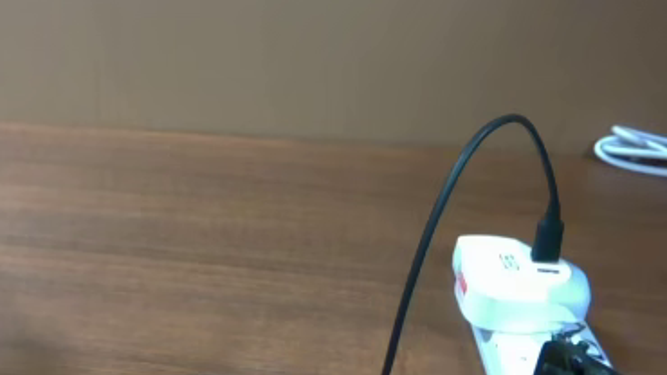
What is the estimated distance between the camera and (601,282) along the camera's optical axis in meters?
0.460

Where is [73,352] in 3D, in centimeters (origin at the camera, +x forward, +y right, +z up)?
(33.5, -15.5, -9.9)

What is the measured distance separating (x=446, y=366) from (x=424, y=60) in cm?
33.9

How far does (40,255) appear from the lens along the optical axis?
1.354 ft

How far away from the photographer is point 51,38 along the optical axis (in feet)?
1.890

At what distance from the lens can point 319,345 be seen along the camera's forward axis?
367 mm

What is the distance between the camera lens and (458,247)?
39.4 centimetres

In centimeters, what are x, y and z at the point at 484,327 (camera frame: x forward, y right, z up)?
(36.0, 8.5, -8.0)

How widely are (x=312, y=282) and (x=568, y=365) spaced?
335 mm

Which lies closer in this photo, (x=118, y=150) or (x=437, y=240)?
(x=437, y=240)

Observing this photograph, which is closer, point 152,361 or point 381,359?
point 152,361

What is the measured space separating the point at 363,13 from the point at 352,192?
181mm

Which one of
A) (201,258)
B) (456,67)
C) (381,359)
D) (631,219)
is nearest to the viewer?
(381,359)

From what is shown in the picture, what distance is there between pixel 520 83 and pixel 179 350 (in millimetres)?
444

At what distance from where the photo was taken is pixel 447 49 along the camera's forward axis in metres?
0.603

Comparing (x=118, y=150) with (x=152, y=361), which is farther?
(x=118, y=150)

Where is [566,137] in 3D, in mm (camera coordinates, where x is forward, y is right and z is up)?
(656, 244, 54)

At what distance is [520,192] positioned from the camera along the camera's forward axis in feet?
1.886

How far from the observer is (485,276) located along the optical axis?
354 millimetres

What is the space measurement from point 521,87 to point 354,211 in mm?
241

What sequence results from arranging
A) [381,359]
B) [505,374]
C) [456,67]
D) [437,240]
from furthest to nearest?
1. [456,67]
2. [437,240]
3. [381,359]
4. [505,374]

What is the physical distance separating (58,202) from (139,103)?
17.5cm

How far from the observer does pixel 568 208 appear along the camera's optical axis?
554 mm
